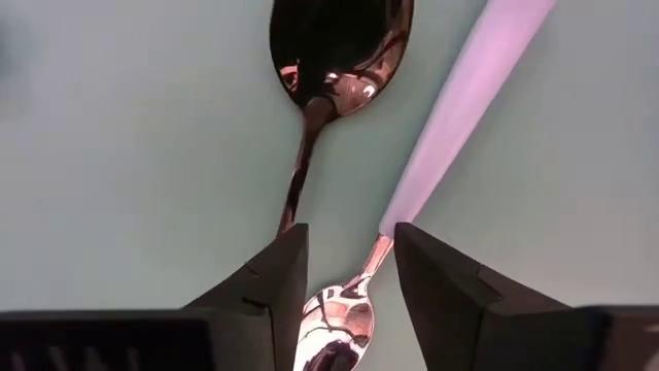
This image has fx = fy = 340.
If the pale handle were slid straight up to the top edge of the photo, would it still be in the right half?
yes
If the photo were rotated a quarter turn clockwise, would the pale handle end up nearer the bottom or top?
bottom
